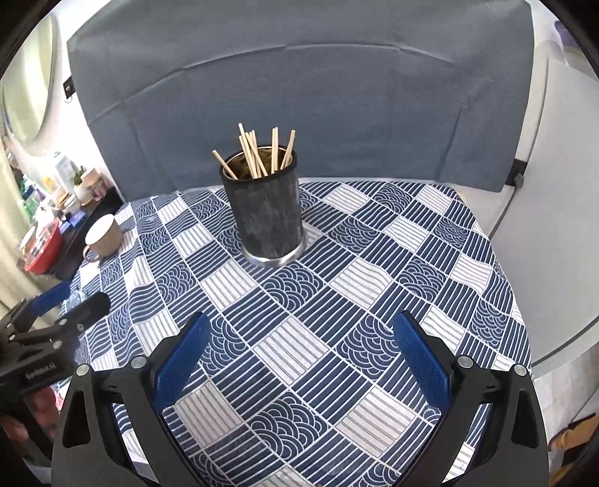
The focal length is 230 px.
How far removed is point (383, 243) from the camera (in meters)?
0.39

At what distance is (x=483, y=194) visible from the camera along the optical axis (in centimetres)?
48.1

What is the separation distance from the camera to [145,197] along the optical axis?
1.903 ft

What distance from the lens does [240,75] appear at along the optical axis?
0.34m

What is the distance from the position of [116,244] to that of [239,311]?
38.3 cm

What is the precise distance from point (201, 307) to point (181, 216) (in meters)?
0.27

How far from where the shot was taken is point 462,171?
17.76 inches

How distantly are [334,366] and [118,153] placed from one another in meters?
0.73

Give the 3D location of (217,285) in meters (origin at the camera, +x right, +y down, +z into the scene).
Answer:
(-0.135, 0.059, 0.362)

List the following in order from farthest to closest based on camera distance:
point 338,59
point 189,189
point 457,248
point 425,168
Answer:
point 189,189 → point 425,168 → point 457,248 → point 338,59

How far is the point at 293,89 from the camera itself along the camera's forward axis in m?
0.36

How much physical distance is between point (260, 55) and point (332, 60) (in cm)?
13.3

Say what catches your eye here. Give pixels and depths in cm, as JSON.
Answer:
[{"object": "black cylindrical holder", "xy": [268, 214], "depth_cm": 30.2}, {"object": "beige mug", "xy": [103, 236], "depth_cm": 38.6}]

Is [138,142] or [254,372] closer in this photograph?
[254,372]

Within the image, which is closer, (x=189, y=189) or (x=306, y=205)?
(x=306, y=205)

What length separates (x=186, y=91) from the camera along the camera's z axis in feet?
1.17

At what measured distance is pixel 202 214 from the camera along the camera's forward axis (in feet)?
1.62

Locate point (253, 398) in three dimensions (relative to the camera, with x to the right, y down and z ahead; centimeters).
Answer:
(-5.8, 18.8, 24.3)
